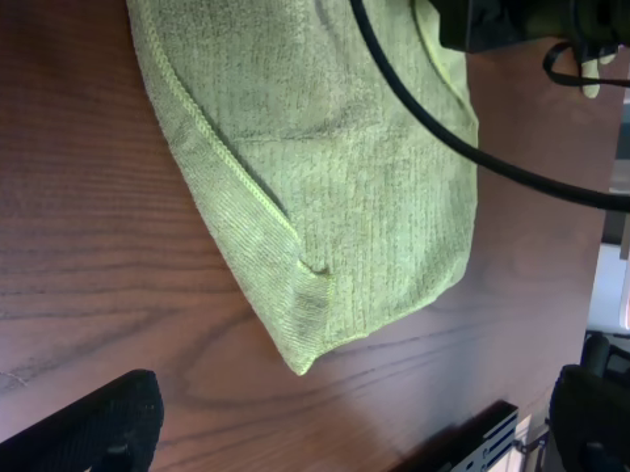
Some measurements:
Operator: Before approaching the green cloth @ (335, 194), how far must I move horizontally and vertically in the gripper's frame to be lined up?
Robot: 0.9 cm to the left, 2.8 cm down
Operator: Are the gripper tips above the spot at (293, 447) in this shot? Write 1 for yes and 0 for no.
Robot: 1
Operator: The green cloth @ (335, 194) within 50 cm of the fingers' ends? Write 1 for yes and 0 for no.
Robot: 1
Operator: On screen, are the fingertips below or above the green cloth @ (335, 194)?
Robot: below
